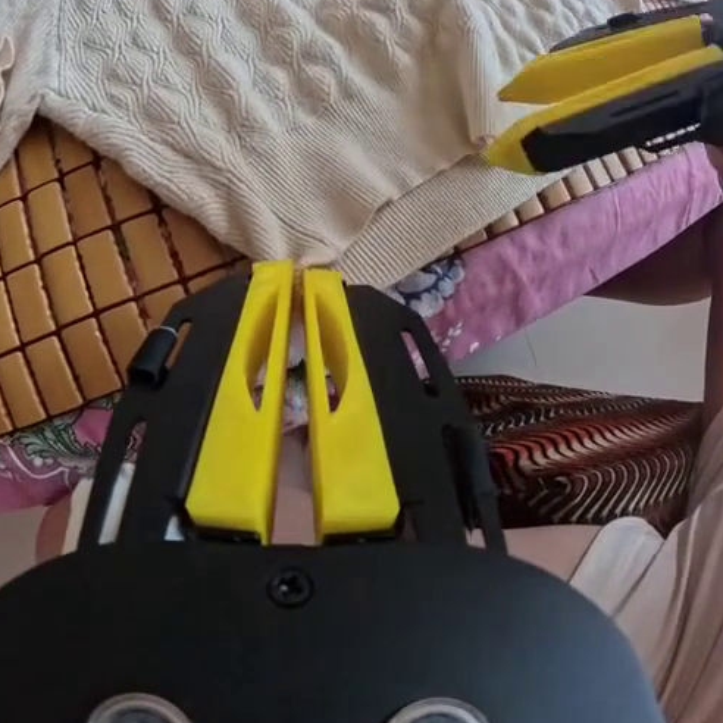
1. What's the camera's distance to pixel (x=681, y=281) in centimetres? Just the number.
53.2
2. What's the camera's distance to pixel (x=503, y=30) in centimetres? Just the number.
21.7
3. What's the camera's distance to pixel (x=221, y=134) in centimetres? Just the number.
18.3
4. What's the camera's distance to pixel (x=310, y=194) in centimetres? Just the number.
19.8
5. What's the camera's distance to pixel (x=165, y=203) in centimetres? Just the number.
18.6
